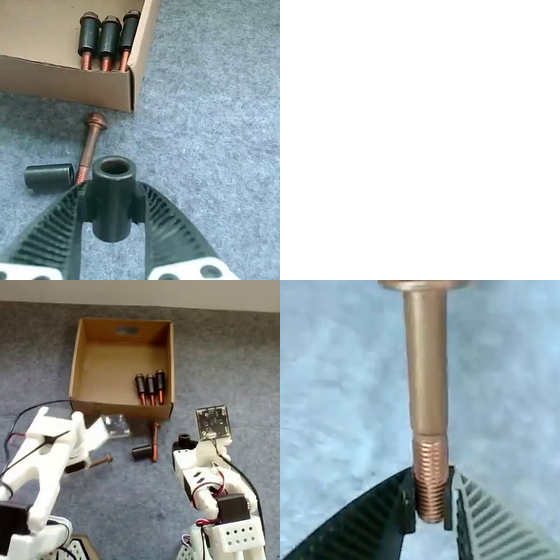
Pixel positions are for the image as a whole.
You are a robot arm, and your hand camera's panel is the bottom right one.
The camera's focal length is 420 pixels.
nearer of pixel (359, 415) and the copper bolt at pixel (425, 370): The copper bolt at pixel (425, 370).
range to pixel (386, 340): 12.1 cm.
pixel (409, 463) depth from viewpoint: 14.2 cm.
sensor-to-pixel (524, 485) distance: 15.0 cm.
